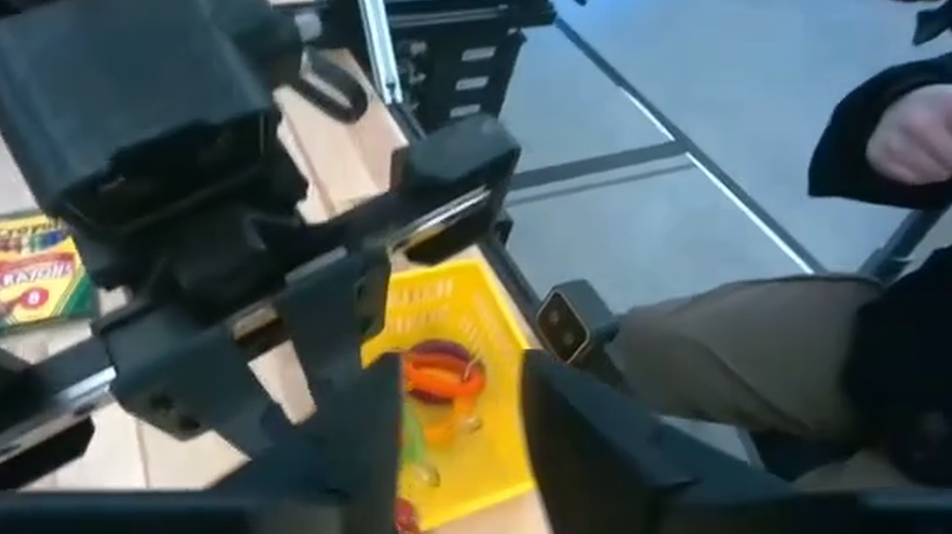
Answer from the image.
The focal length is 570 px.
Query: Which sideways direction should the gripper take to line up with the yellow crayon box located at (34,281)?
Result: left
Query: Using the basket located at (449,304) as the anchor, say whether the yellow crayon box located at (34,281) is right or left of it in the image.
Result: left
